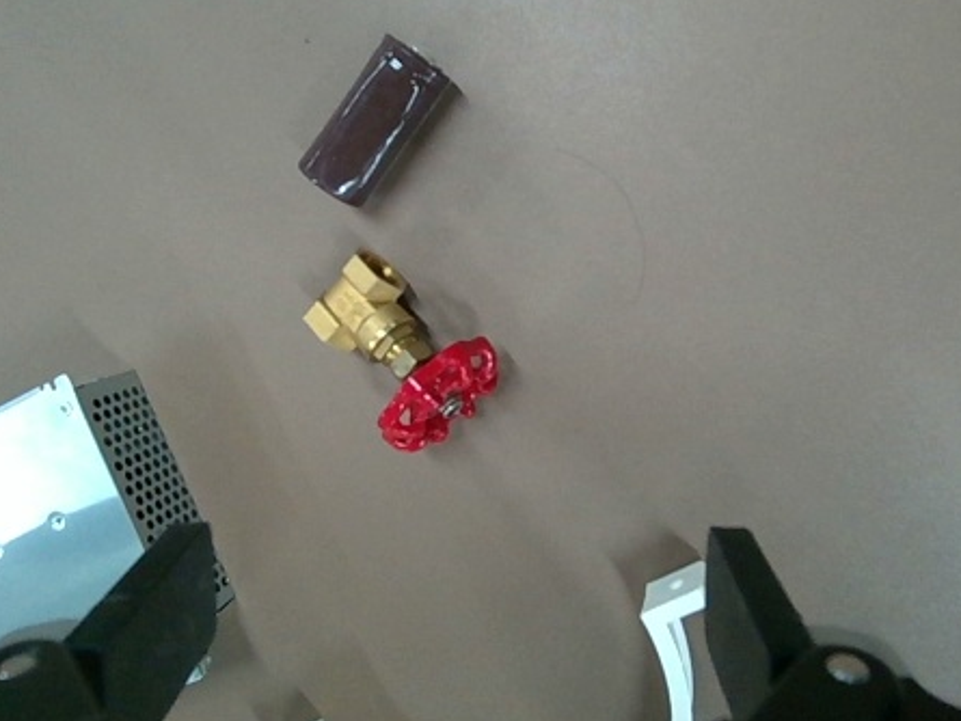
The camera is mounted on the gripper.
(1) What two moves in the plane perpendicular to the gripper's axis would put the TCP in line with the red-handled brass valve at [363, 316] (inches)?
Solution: left 1.8 in, then up 1.0 in
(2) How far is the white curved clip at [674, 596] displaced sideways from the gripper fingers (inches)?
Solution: right 2.7 in
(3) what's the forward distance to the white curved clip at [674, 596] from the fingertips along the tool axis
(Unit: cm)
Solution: approx. 13.0 cm
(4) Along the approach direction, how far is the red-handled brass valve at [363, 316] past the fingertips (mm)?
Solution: approx. 154 mm
